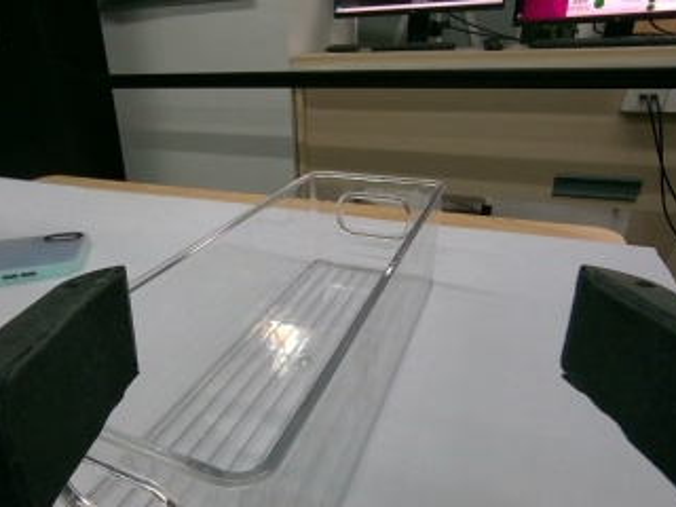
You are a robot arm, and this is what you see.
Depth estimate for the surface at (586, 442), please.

Around 20.3 cm.

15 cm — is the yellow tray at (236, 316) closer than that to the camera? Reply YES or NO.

Yellow tray not visible.

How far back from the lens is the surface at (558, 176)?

Around 134.2 cm.

